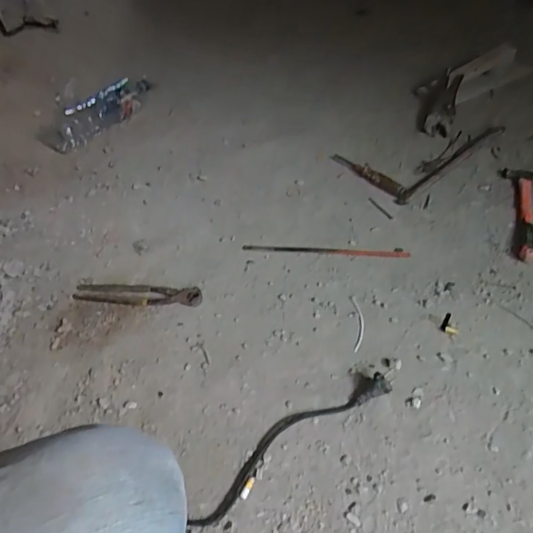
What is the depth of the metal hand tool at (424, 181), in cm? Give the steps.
Opposite edges: (331, 158), (504, 128)
Actual size parallel to the image plane ≈ 39.5 cm
Size in the image = √((504 − 331)² + (158 − 128)²) = 176 px
Focal length ≈ 510 px
Depth = focal length × actual size ÷ size in the image = 510 × 39.5 ÷ 176 = 114.5 cm
